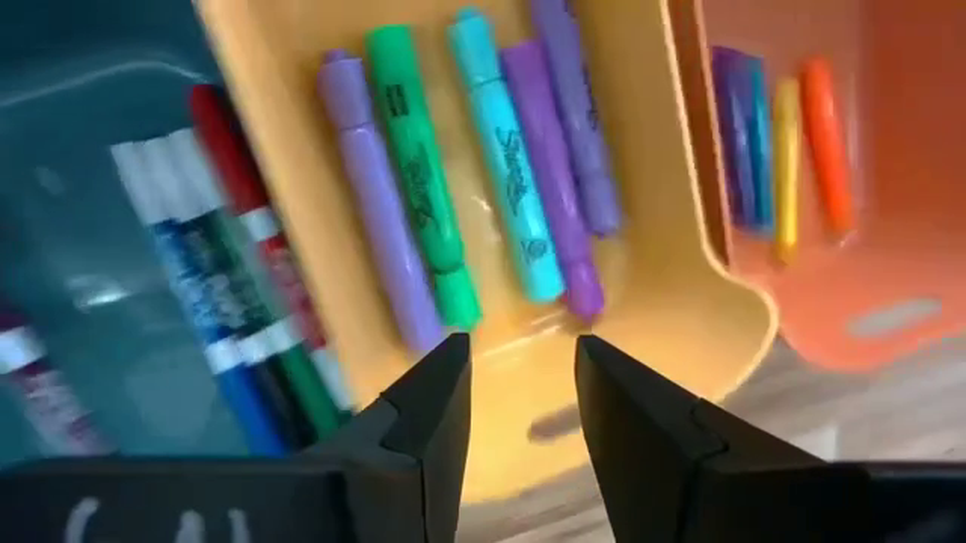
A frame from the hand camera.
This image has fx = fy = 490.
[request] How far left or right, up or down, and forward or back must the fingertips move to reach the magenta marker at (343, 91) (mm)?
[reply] Left: 64 millimetres, up: 58 millimetres, forward: 95 millimetres.
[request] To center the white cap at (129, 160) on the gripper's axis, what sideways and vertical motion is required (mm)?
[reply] Left: 140 millimetres, up: 35 millimetres.
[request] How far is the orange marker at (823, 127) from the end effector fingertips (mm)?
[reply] 239 millimetres.
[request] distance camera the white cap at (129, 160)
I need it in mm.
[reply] 174 millimetres.
